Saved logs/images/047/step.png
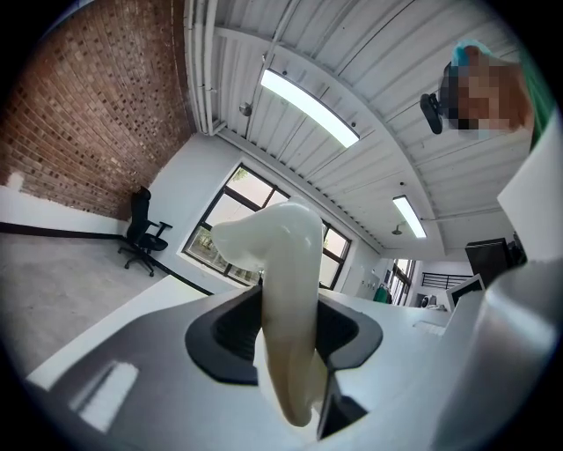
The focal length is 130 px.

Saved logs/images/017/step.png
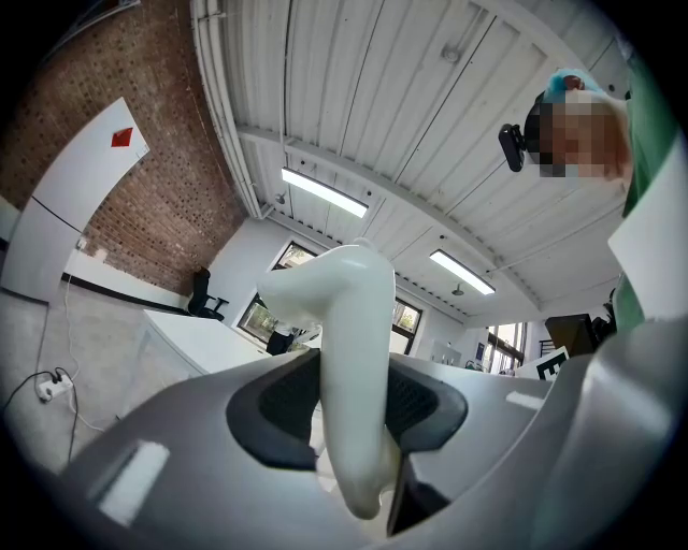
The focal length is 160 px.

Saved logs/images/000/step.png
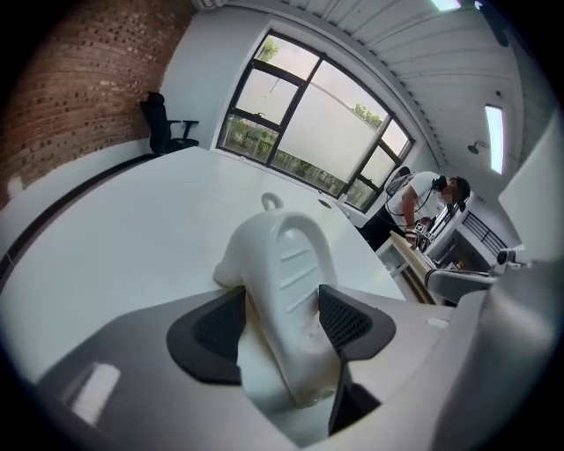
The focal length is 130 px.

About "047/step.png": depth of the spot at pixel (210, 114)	160 centimeters
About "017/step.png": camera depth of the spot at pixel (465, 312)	349 centimeters
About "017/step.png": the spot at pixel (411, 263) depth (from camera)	287 centimeters
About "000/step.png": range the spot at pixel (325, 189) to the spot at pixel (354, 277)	268 centimeters
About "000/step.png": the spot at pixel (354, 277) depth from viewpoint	21 centimeters
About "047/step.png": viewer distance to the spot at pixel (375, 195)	209 centimeters
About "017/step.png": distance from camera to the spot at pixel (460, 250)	203 centimeters
